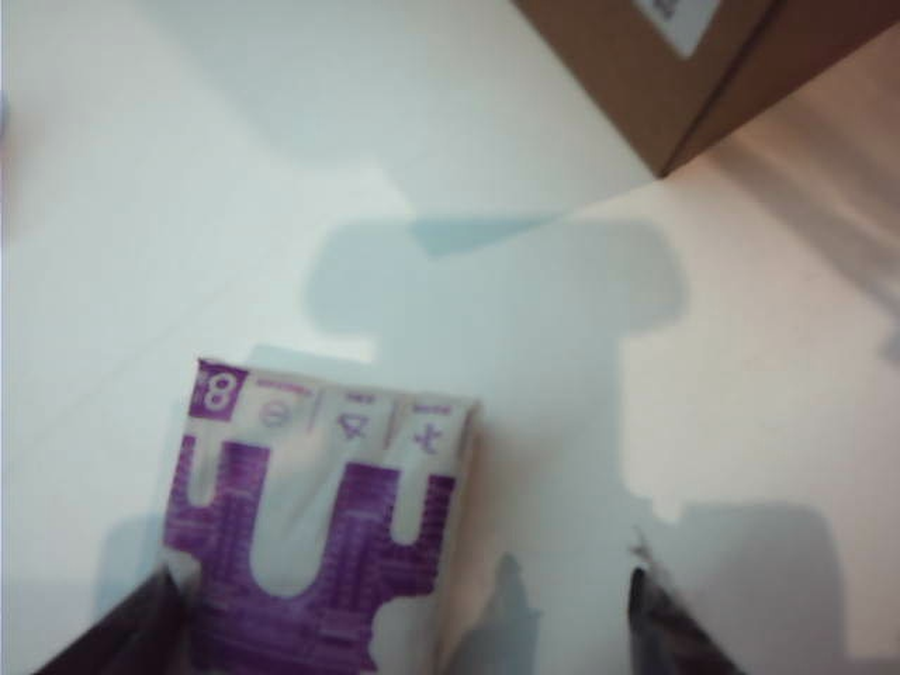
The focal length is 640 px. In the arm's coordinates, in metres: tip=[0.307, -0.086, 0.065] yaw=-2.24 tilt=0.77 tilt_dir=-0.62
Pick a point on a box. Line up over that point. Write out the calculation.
Box: pixel (679, 71)
Spot straight below the gripper: (403, 590)
Offset right in the picture ≈ 0.047 m
Offset up in the picture ≈ 0.092 m
Picture right, in the arm's axes = (cos(yaw), sin(yaw)) = (cos(-2.24), sin(-2.24)) = (-0.620, -0.784)
Picture up, in the arm's axes = (-sin(yaw), cos(yaw)) = (0.784, -0.620)
Move = offset right · picture right + offset up · picture up = 0.047 · (-0.620, -0.784) + 0.092 · (0.784, -0.620) = (0.043, -0.094) m
Target = tip + move = (0.307, -0.086) + (0.043, -0.094) = (0.350, -0.180) m
Length of the move = √(0.043² + (-0.094)²) = 0.103 m
Already lined up (within 0.02 m)? 0.103 ≥ 0.02, so no
